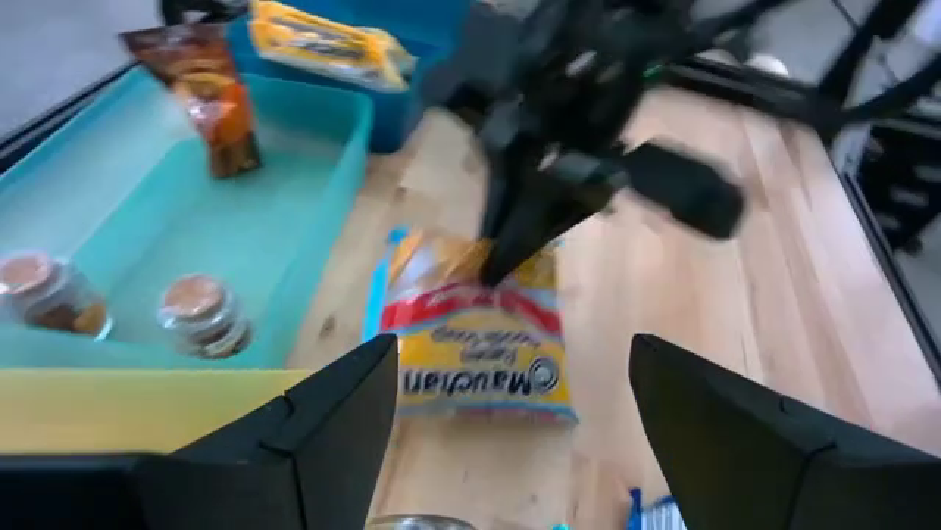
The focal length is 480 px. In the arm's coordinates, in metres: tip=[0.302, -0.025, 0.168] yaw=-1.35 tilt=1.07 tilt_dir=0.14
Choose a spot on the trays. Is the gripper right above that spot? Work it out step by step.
Trays: at (140, 243)
Spot straight below the gripper: below the image
Error right in the image: about -0.229 m
Error up in the image: about 0.182 m
Image right, in the arm's axes = (cos(yaw), sin(yaw)) = (cos(-1.35), sin(-1.35)) = (0.219, -0.976)
Image up, in the arm's axes = (-sin(yaw), cos(yaw)) = (0.976, 0.219)
Move = error right * image right + error up * image up = -0.229 * (0.219, -0.976) + 0.182 * (0.976, 0.219) = (0.127, 0.263) m
New position = tip + move = (0.302, -0.025) + (0.127, 0.263) = (0.429, 0.238) m
Distance to move = sqrt(0.127^2 + 0.263^2) = 0.292 m
Lined up (within 0.02 m)? 0.292 >= 0.02, so no
